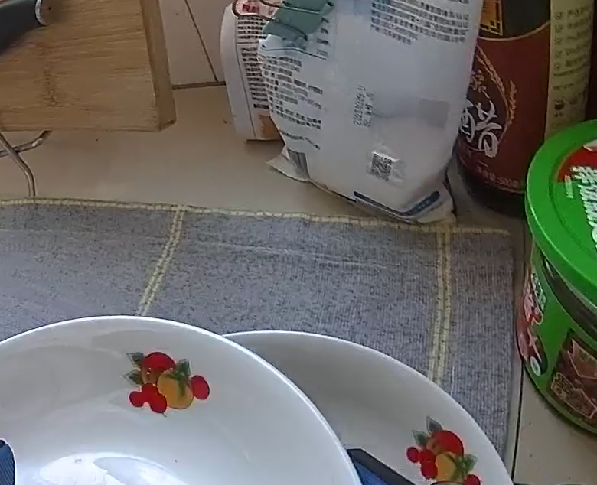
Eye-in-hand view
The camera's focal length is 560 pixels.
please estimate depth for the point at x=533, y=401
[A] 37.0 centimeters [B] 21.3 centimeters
B
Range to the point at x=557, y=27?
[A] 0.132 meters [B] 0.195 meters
B
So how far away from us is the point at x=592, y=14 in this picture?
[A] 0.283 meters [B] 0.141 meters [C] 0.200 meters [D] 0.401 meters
C
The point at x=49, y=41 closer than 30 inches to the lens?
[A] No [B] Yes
B
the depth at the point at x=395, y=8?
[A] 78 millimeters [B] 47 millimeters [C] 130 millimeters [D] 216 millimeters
D
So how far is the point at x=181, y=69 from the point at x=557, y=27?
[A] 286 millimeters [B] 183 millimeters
A
